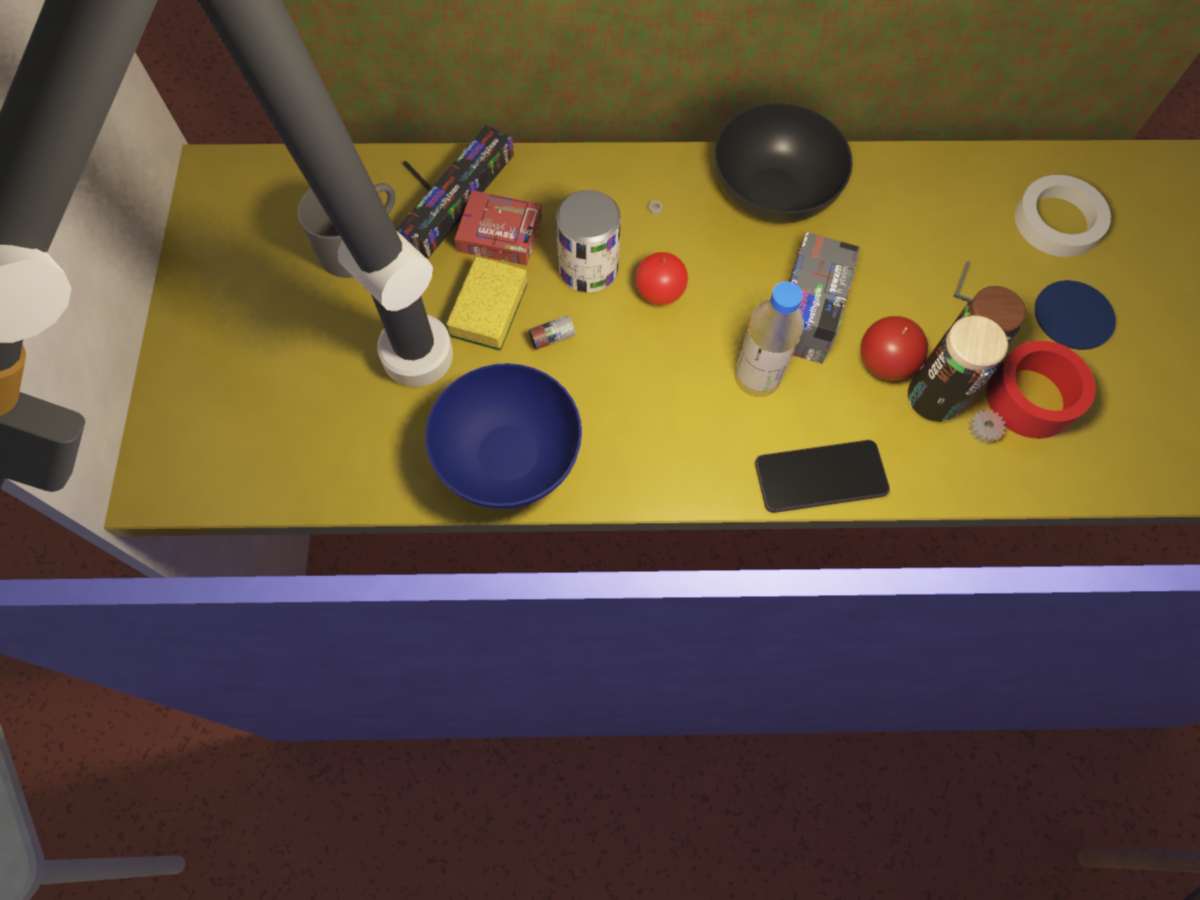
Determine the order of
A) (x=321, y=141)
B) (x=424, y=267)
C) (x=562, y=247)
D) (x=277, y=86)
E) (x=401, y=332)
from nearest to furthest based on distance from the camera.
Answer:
(x=277, y=86) → (x=321, y=141) → (x=424, y=267) → (x=401, y=332) → (x=562, y=247)

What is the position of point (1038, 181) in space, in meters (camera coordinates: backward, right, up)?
(-1.174, 0.562, 0.344)

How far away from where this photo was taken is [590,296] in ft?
3.696

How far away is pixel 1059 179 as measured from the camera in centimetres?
117.5

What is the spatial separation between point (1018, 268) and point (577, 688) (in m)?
0.757

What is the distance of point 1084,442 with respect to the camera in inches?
41.59

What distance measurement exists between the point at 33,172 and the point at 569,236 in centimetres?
58.3

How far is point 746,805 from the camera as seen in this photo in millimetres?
1573

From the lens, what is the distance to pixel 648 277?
107.7 cm

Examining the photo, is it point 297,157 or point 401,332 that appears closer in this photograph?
point 297,157

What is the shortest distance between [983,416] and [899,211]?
0.996 ft

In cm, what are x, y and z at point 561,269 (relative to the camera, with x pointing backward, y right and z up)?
(-111.2, -4.7, 21.9)

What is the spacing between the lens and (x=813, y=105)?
164.7 cm

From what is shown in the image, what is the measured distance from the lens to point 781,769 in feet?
5.239

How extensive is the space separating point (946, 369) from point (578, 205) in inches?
17.45

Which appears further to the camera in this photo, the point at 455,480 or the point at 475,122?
the point at 475,122

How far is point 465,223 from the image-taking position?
44.59 inches
